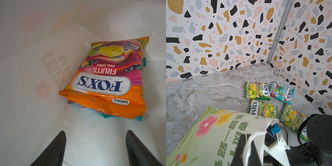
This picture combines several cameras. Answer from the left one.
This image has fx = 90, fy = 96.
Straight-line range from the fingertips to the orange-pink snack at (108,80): 9 cm.
